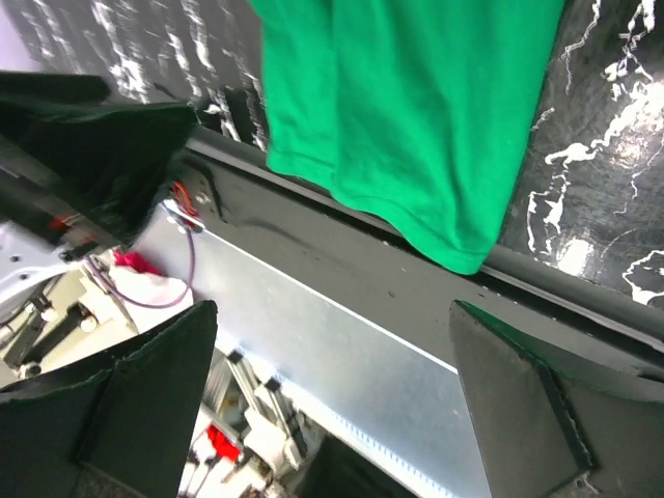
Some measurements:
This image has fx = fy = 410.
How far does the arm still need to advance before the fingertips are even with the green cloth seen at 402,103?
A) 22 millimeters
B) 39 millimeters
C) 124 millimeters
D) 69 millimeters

C

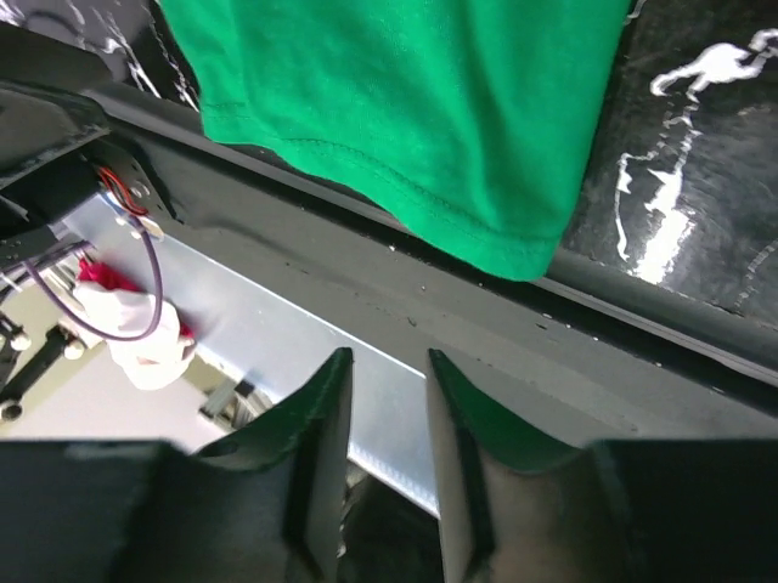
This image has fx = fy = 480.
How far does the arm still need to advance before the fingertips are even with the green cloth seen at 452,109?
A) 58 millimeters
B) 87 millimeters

A

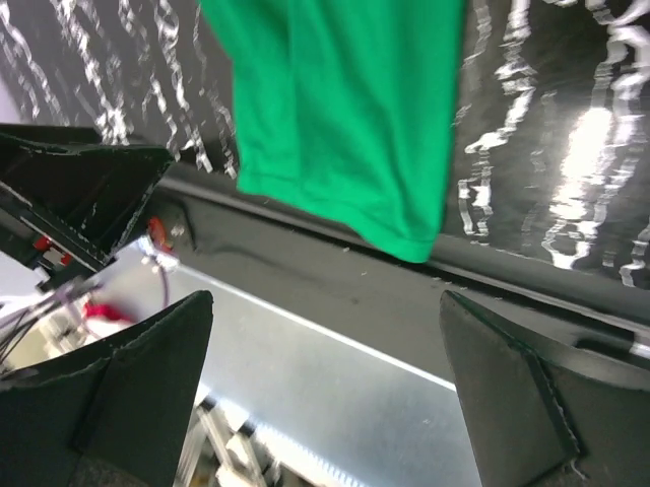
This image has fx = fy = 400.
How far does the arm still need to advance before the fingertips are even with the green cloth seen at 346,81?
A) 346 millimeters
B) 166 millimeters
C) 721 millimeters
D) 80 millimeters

B

